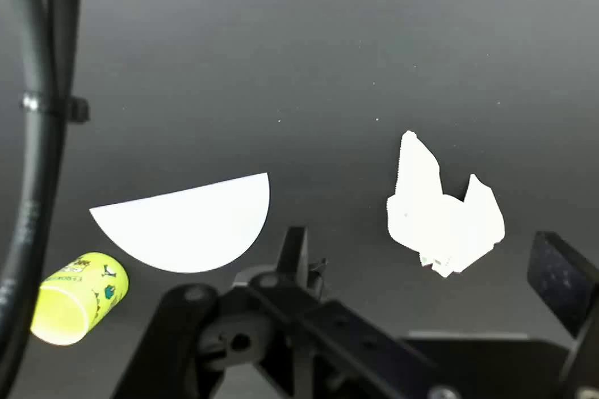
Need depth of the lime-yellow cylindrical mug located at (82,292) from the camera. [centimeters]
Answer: 52.9
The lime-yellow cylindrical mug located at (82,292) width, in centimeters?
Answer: 8.3
